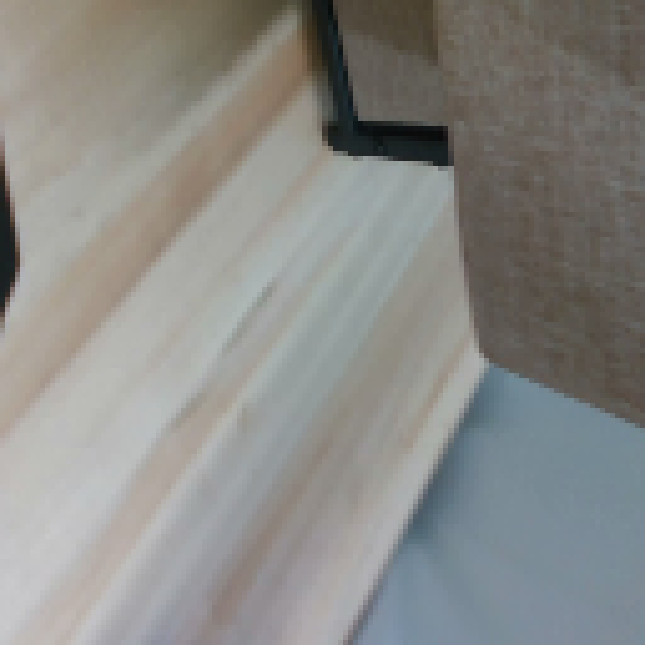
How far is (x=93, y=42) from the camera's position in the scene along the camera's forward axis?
0.366m

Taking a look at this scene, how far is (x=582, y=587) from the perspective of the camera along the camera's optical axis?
0.603 m

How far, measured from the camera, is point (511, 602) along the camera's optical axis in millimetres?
614

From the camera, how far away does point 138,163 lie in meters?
0.395

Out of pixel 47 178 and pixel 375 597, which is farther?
pixel 375 597

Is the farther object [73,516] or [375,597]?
[375,597]

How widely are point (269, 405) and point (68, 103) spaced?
0.229 metres

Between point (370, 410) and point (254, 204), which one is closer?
point (254, 204)

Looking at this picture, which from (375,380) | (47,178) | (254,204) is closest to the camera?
(47,178)

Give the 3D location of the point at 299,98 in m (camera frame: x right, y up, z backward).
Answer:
(-0.018, 0.130, -0.487)

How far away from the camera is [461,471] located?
2.312 feet

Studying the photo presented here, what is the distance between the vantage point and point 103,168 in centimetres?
37.9

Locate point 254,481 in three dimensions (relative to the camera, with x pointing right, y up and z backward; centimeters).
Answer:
(-5.6, -9.7, -50.2)

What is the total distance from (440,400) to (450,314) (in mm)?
72

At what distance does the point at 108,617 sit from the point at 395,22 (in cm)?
35.7

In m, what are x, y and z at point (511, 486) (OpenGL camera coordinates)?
(0.204, -0.134, -0.678)

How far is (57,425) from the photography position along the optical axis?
378 mm

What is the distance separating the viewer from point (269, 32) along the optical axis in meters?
0.457

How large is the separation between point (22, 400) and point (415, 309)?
0.386 m

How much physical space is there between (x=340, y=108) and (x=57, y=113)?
21.3 centimetres

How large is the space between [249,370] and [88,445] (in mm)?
130

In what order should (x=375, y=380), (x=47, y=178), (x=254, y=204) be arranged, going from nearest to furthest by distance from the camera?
(x=47, y=178)
(x=254, y=204)
(x=375, y=380)

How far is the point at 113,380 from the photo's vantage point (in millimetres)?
401
